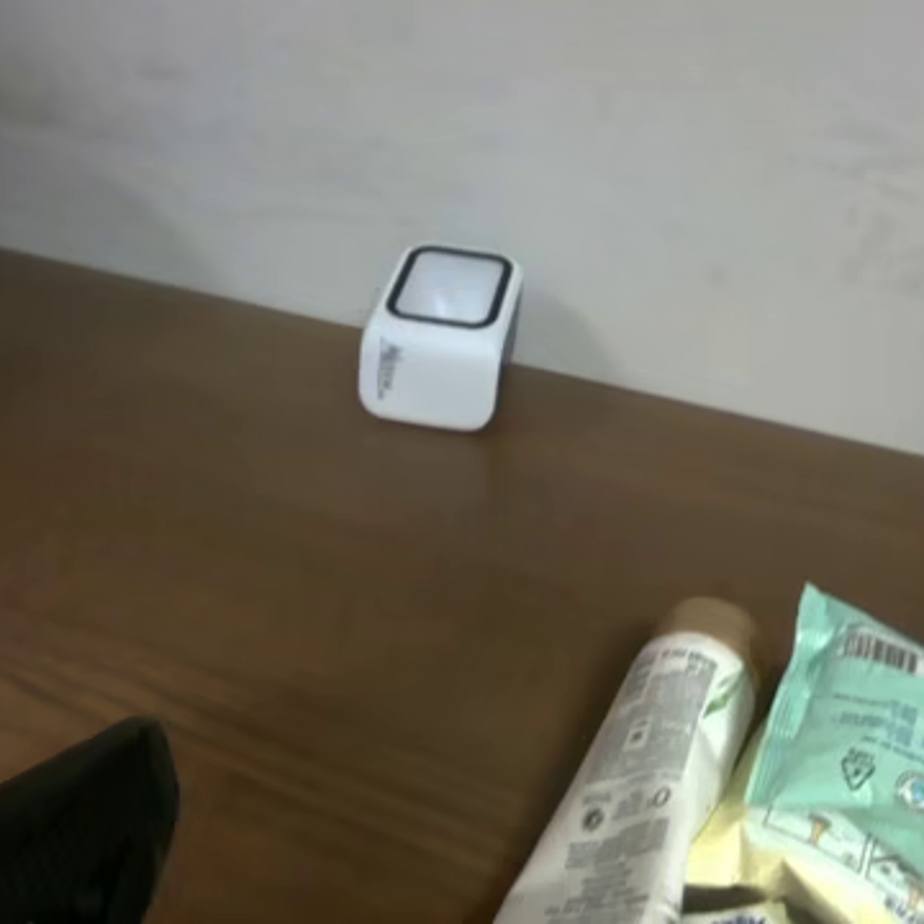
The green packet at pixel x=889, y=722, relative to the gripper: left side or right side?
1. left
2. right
2

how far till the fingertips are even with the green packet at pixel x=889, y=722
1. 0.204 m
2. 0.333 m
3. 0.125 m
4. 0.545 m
3

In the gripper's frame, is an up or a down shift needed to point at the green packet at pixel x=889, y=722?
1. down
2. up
1

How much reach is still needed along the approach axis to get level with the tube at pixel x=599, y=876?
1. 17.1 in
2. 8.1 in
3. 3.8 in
3

